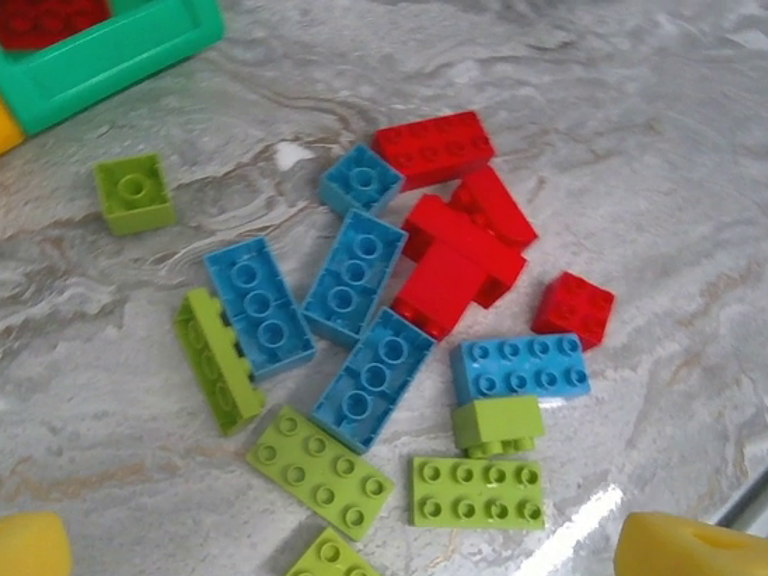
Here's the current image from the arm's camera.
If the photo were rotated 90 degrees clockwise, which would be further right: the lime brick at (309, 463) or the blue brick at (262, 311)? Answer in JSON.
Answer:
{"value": "the blue brick"}
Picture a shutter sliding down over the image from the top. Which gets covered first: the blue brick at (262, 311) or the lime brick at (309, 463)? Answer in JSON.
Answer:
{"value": "the blue brick"}
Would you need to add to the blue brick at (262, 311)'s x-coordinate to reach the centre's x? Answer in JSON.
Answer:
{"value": "yes"}
